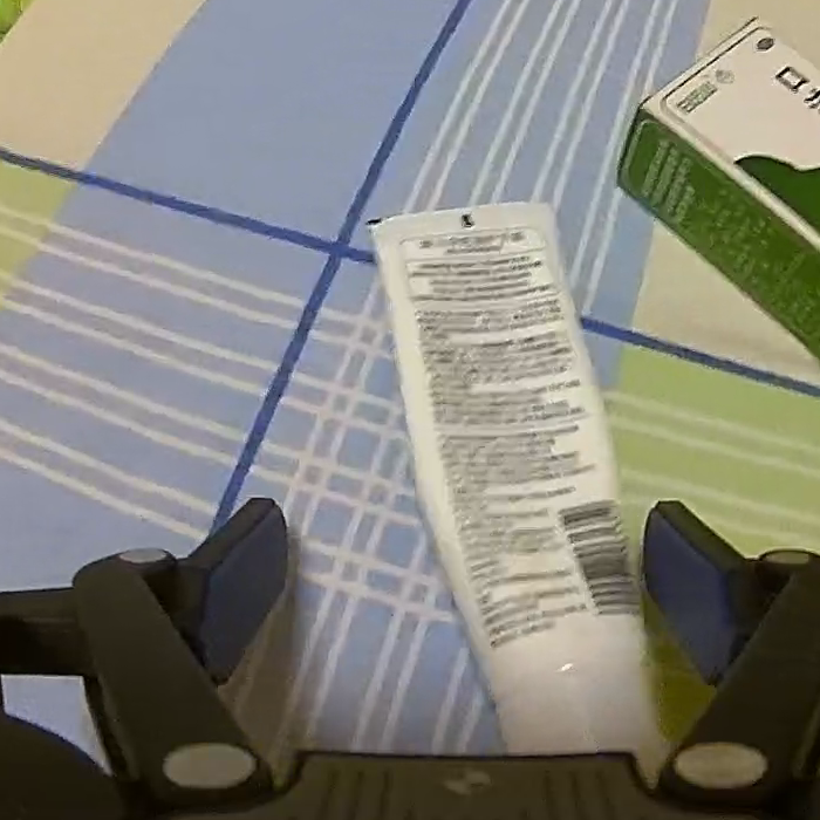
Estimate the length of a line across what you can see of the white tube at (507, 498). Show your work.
Physical span ≈ 4.1 cm
Edges: (425, 514), (616, 477)
Span in the image = √((616 - 425)² + (514 - 477)²) = 195 px
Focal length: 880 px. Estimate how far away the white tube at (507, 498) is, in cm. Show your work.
Depth = focal length · physical span / span in the image = 880 · 4.1 / 195 = 18.5 cm
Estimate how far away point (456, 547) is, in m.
0.174
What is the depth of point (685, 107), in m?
0.199
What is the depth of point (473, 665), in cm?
16.3
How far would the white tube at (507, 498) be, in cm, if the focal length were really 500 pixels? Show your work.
Depth = focal length · physical span / span in the image = 500 · 4.1 / 195 = 10.5 cm
